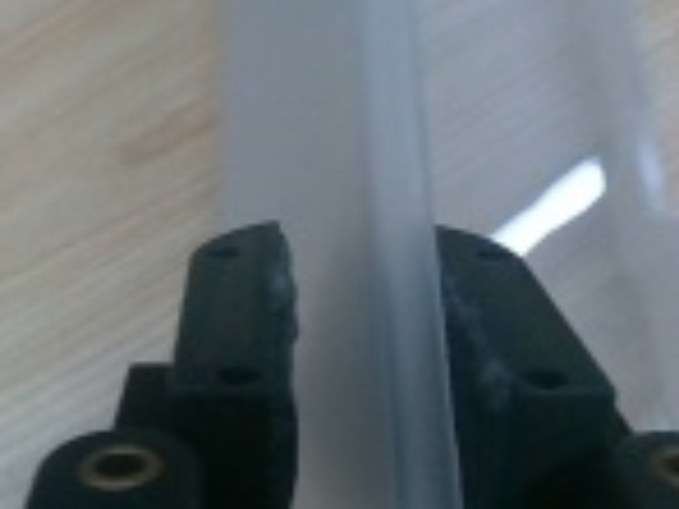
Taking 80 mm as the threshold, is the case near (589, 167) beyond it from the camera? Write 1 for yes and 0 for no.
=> 1
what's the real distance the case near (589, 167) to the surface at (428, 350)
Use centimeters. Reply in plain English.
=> In the real scene, the case near (589, 167) and the surface at (428, 350) are separated by 11.3 cm, point to point.
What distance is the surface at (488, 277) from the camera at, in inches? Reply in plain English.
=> Looking through the camera, the surface at (488, 277) is about 3.8 in away.
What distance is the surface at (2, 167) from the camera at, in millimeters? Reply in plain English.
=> Relative to the camera, the surface at (2, 167) sits at a depth of 200 mm.
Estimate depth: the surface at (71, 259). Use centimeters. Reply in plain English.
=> The distance between the lens and the surface at (71, 259) is 18.9 cm.
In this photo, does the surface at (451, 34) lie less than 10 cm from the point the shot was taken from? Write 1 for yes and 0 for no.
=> 0
